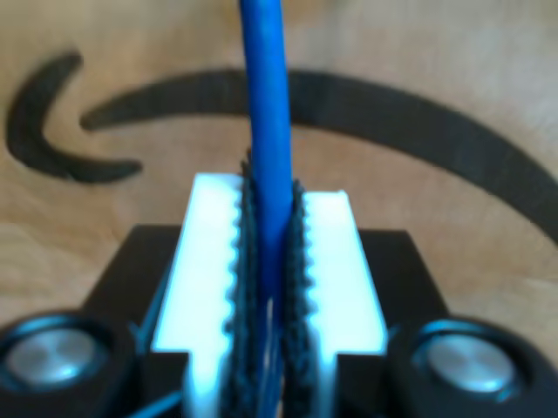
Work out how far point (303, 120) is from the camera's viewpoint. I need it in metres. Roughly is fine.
0.21

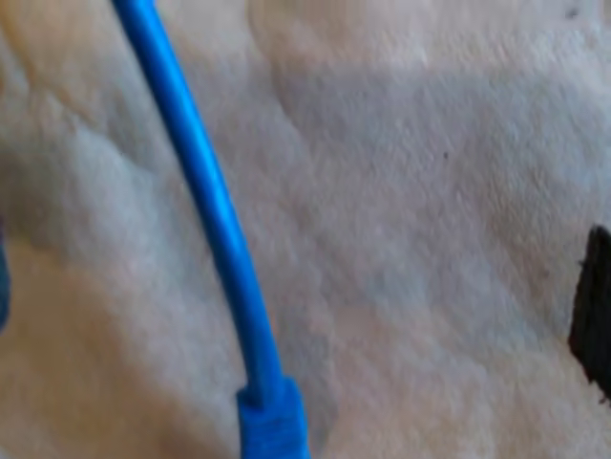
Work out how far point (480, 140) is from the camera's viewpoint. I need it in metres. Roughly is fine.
0.12

